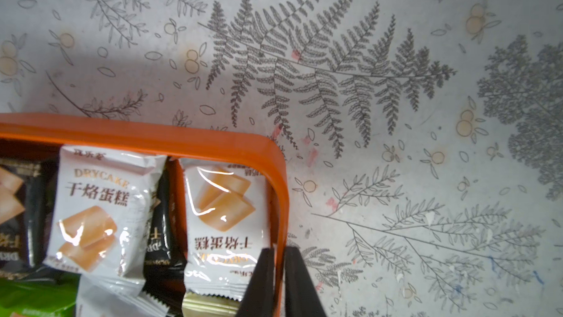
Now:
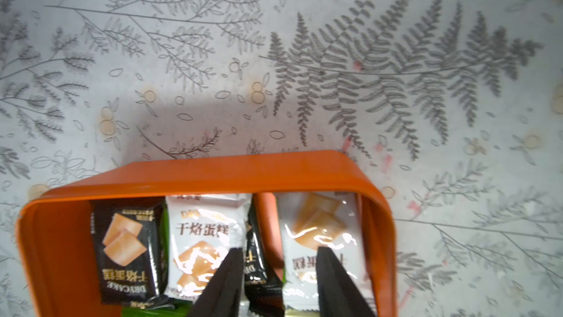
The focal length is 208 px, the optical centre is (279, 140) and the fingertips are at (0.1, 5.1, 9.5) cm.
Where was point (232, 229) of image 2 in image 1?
[134, 198]
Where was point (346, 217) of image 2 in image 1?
[255, 200]
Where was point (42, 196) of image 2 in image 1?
out of view
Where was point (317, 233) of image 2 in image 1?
[224, 213]
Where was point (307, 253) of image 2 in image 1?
[211, 234]
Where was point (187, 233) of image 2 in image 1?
[79, 195]
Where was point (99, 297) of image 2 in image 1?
out of view
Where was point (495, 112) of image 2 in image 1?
[412, 125]
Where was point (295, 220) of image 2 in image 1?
[202, 196]
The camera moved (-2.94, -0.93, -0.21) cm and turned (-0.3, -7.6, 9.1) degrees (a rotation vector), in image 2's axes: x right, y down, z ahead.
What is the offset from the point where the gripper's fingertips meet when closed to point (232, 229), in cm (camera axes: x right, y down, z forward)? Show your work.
Match in image 1: (134, 198)
Lens distortion: small
With the camera's turn undone = (134, 198) rotated by (0.3, 7.6, -9.1) degrees = (182, 211)
Parallax in x = 182 - 232 = -50 px
Pixels from centre = 182 - 279 = -97 px
Depth = (focal length × move right - pixels from centre × move ahead) / parallax = (208 × (-2.94) - (-97) × (-0.21)) / (-50) = (-611.52 - 20.37) / (-50) = -631.89 / (-50) = 12.6 cm
Right of the camera ≈ -2.8 cm
Down from the camera ≈ 5.1 cm
Offset = (right, down, depth) - fingertips = (-2.8, 5.1, 12.6) - (0.1, 5.1, 9.5) = (-2.9, 0.0, 3.1) cm
Between the fingers? no
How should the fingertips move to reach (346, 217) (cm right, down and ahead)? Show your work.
Match in image 1: (255, 200)
Lens distortion: small
With the camera's turn undone = (255, 200) rotated by (0.3, 7.6, -9.1) degrees = (292, 199)
Parallax in x = 292 - 346 = -54 px
Pixels from centre = 292 - 279 = 13 px
Depth = (focal length × move right - pixels from centre × move ahead) / parallax = (208 × (-2.94) - 13 × (-0.21)) / (-54) = (-611.52 - (-2.73)) / (-54) = -608.79 / (-54) = 11.3 cm
Right of the camera ≈ 3.7 cm
Down from the camera ≈ 3.9 cm
Offset = (right, down, depth) - fingertips = (3.7, 3.9, 11.3) - (0.1, 5.1, 9.5) = (3.6, -1.2, 1.8) cm
Between the fingers? no
